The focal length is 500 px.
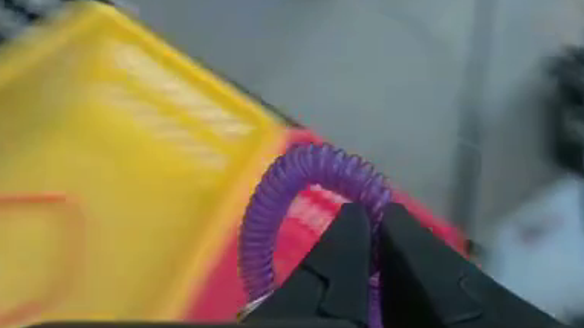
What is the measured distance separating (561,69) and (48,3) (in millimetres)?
3099

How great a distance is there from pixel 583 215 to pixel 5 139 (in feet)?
5.01

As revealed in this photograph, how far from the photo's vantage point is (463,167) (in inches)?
81.33

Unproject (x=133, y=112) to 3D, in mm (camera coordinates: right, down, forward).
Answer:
(-82, -28, 266)

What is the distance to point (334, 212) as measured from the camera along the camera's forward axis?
286 mm

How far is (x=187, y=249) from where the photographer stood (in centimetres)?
25.4

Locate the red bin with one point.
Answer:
(303,249)

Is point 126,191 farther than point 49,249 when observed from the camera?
Yes

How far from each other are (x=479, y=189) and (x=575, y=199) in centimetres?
58.1

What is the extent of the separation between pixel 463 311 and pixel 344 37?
221.8 cm

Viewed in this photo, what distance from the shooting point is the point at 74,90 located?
26.2 centimetres

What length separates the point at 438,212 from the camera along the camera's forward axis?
1.83m

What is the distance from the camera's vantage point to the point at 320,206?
0.29 m

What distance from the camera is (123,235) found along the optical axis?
24.8cm

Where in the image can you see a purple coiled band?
(303, 191)

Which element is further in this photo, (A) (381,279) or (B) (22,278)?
(B) (22,278)

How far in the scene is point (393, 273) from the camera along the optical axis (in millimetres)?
82

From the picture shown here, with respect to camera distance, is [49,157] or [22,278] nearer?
[22,278]

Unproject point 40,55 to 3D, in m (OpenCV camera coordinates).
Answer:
(-0.108, -0.047, 0.220)
